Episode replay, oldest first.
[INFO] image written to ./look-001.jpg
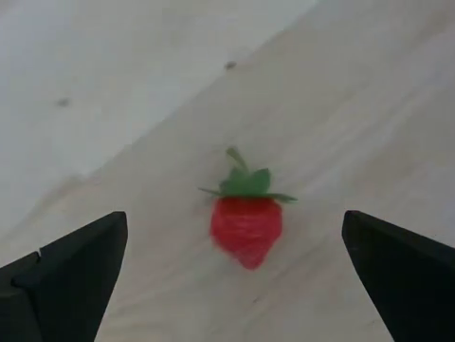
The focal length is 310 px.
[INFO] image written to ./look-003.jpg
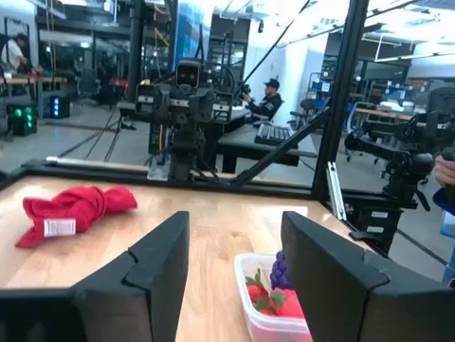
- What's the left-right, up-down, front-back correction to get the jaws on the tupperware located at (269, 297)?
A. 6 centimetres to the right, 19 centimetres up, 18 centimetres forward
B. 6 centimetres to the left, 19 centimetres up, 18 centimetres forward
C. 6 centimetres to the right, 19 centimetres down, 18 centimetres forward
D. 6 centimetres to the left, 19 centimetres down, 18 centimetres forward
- C
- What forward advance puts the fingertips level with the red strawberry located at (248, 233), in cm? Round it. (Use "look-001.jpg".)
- 1 centimetre
